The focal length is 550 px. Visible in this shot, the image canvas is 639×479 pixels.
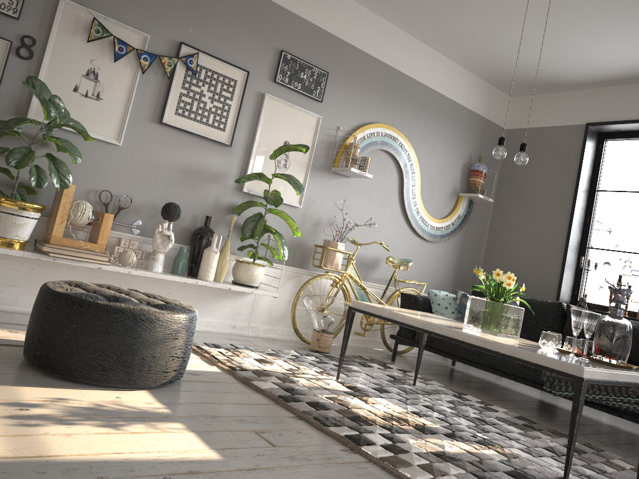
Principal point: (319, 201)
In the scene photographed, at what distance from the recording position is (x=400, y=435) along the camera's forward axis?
245 cm

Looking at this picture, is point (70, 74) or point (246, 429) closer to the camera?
point (246, 429)

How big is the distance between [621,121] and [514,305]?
2.26 meters

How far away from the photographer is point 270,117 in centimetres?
440

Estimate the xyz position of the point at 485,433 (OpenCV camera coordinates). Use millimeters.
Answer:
(855, 1194, 2840)

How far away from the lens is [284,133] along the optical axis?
4492mm

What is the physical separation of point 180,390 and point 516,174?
4733 mm

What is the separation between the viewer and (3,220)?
3065mm

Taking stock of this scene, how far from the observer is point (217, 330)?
4204 millimetres

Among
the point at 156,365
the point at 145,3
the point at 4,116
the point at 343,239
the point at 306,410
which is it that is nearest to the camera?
the point at 156,365

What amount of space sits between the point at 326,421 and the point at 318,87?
2.98m

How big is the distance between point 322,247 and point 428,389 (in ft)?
4.62

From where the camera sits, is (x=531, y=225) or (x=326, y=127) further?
(x=531, y=225)

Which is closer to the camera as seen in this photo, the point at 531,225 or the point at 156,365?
the point at 156,365

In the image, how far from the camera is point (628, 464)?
112 inches

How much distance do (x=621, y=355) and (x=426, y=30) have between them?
3.46 metres

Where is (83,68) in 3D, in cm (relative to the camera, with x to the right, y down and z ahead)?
(-151, -86, 354)

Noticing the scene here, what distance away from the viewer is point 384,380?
364cm

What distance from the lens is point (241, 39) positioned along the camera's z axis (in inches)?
167

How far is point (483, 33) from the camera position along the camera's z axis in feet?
16.3

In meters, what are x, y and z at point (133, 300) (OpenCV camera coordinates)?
(-0.84, 0.44, 2.49)

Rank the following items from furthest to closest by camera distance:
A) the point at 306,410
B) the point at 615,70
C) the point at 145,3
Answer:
1. the point at 615,70
2. the point at 145,3
3. the point at 306,410

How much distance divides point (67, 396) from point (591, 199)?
5159 millimetres
